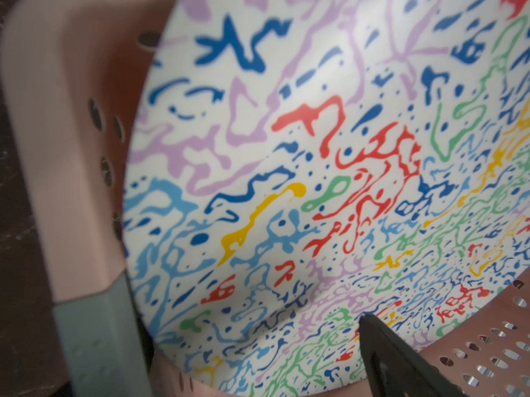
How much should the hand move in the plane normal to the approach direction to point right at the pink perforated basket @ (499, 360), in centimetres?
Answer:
right 17.4, then down 8.2
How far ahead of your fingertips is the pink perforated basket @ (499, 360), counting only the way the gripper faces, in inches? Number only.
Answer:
1.2
